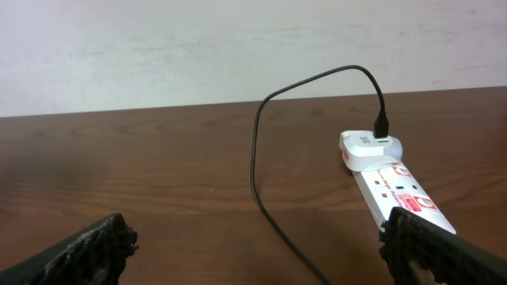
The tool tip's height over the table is 162 millimetres.
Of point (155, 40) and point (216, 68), point (216, 68) is lower.
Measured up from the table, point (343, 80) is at 32 millimetres.
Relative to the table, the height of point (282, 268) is 0 millimetres.
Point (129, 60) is 118 millimetres above the table.
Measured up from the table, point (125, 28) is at 183 millimetres.
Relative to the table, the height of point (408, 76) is 33 millimetres.
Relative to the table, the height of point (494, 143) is 0 millimetres.
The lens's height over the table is 242 millimetres.
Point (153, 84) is 60 millimetres above the table.
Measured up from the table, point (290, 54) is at 102 millimetres.
